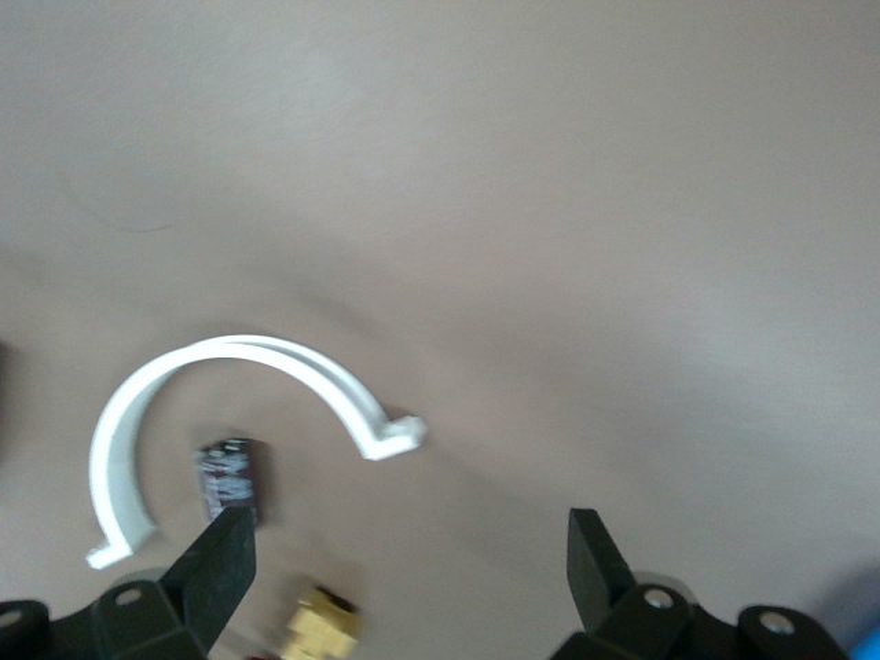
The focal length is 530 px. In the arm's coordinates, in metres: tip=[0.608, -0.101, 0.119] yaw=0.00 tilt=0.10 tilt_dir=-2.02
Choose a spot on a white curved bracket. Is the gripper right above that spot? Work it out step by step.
White curved bracket: pixel (380, 439)
Where the gripper would land: (435, 409)
Error right in the picture ≈ -0.027 m
Error up in the picture ≈ -0.009 m
Picture right, in the arm's axes = (cos(yaw), sin(yaw)) = (cos(0.00), sin(0.00)) = (1.000, 0.000)
Picture up, in the arm's axes = (-sin(yaw), cos(yaw)) = (0.000, 1.000)
Move = error right × picture right + error up × picture up = -0.027 × (1.000, 0.000) + (-0.009) × (0.000, 1.000) = (-0.027, -0.009) m
Target = tip + move = (0.608, -0.101) + (-0.027, -0.009) = (0.581, -0.110) m
Length of the move = √((-0.027)² + (-0.009)²) = 0.028 m
Lined up (within 0.02 m)? 0.028 ≥ 0.02, so no
